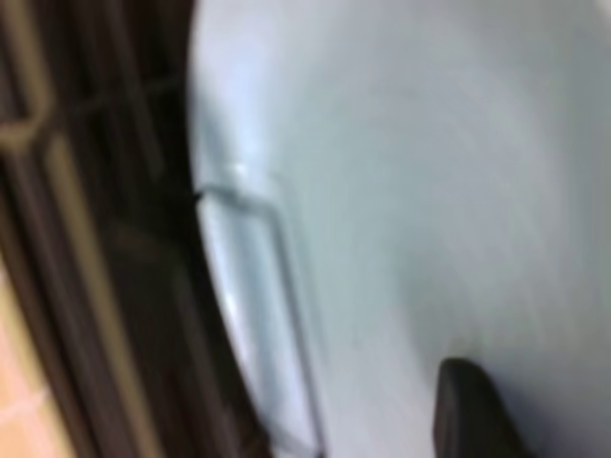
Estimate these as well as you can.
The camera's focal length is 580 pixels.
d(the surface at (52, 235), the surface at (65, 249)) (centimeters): 0.7
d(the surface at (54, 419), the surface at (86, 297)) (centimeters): 4.5
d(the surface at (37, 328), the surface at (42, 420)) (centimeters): 3.3
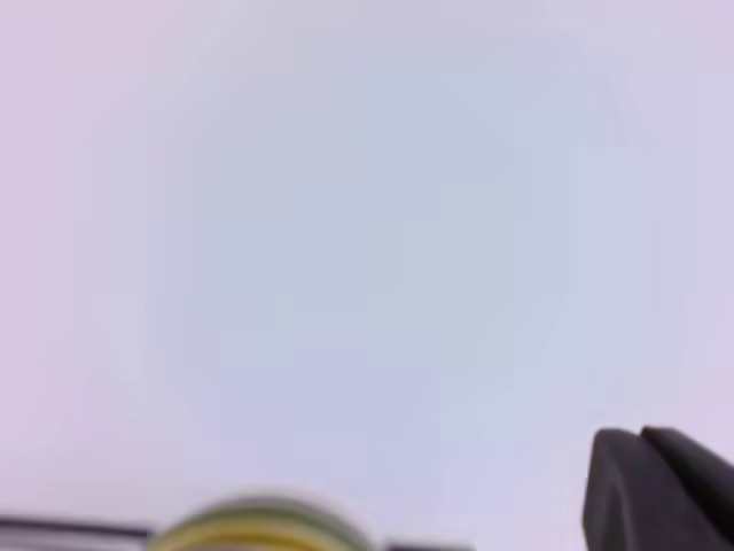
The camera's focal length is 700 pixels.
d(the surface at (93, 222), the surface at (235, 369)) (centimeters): 12.9
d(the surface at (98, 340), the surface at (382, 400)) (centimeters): 19.0
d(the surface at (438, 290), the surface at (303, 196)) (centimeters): 10.6
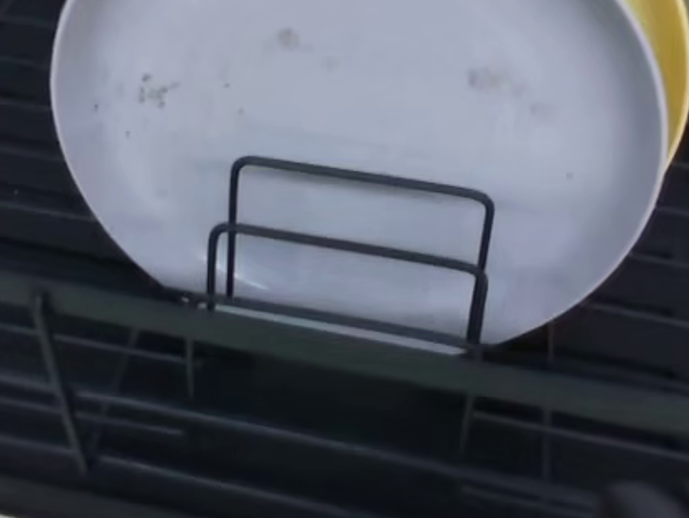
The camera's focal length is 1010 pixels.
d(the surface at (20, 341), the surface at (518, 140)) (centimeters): 19.8
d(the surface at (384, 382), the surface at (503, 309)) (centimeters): 5.3
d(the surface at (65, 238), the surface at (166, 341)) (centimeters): 6.8
